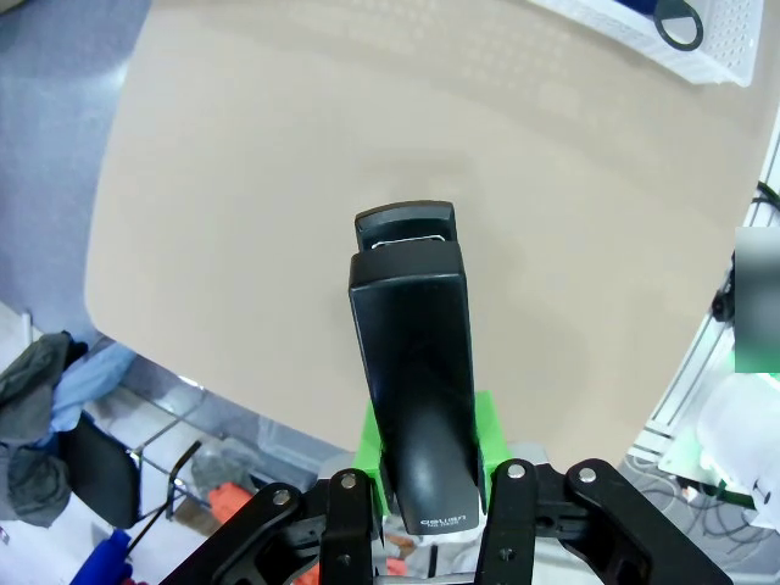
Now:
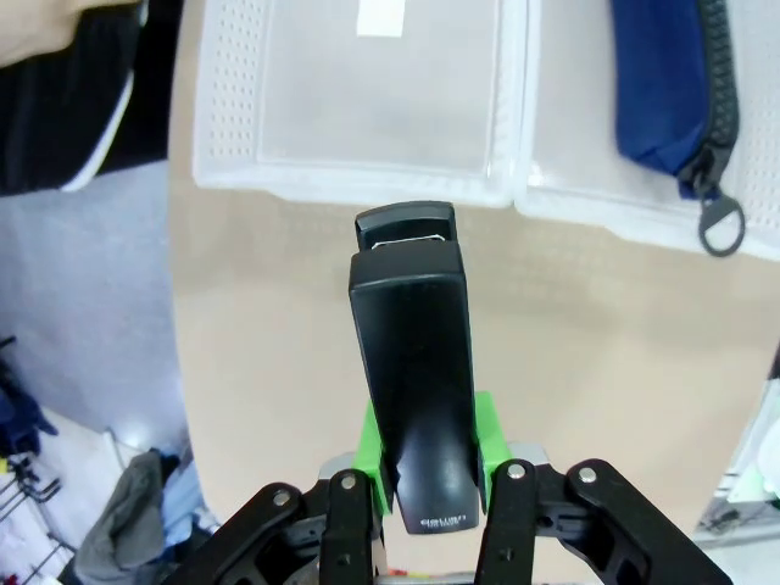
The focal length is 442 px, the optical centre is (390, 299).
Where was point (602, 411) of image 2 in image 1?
[541, 236]
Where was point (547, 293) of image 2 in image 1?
[500, 82]
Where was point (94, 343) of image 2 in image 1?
[38, 215]
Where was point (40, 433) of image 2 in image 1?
out of view
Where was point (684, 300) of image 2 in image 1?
[642, 136]
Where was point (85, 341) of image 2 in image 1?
[30, 212]
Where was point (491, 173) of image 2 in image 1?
out of view
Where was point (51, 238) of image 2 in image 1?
[30, 102]
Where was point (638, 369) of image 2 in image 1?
[586, 196]
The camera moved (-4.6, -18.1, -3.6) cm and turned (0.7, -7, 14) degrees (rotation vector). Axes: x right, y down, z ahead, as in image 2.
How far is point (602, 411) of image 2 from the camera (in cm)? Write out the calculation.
In image 1: (541, 236)
Lens distortion: too large to triangulate
Estimated depth ~ 36.1 cm
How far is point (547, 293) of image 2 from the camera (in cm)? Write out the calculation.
In image 1: (500, 82)
Lens distortion: too large to triangulate
Estimated depth ~ 33.9 cm
